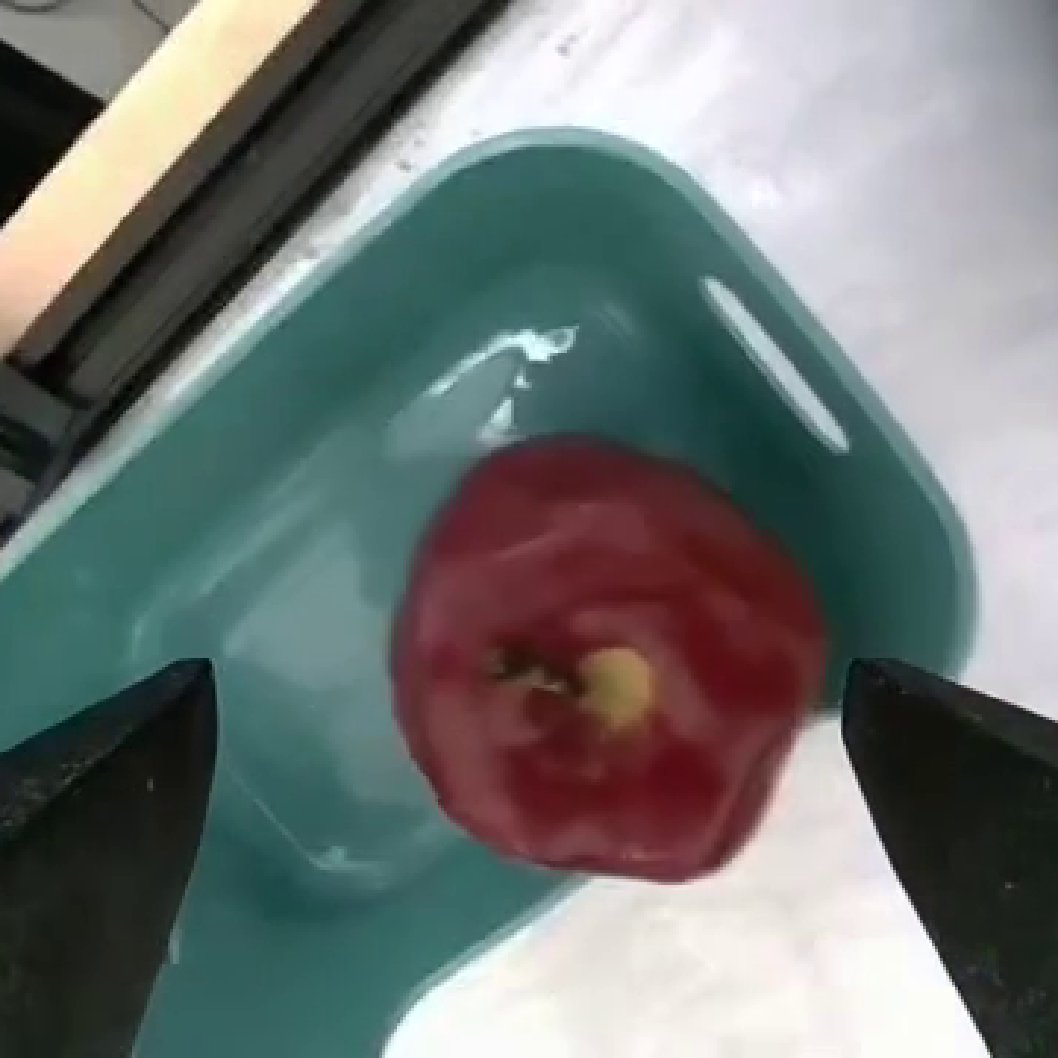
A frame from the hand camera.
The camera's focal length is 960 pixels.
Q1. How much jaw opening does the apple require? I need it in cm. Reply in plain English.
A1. Looks like 5.2 centimeters.

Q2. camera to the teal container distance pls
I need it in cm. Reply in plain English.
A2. Close to 17.4 centimeters.

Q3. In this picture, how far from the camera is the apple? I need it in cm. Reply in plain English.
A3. It's roughly 11.3 centimeters from the lens.

